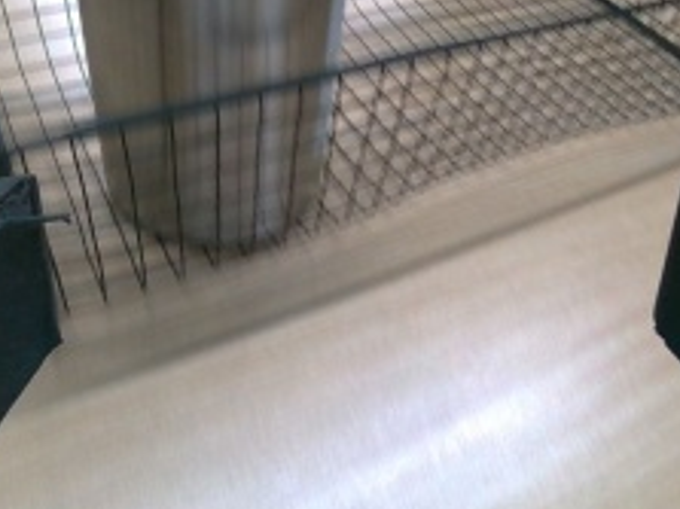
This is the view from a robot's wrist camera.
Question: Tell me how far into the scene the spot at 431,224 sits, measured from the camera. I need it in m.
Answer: 0.270 meters

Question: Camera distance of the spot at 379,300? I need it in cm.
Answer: 24.2 centimeters

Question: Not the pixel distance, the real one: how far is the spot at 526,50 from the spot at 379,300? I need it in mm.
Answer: 200 millimeters

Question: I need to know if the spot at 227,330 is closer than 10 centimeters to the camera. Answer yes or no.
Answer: No

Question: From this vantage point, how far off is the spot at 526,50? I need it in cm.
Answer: 36.6 centimeters

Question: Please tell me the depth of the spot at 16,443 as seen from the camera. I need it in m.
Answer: 0.195 meters

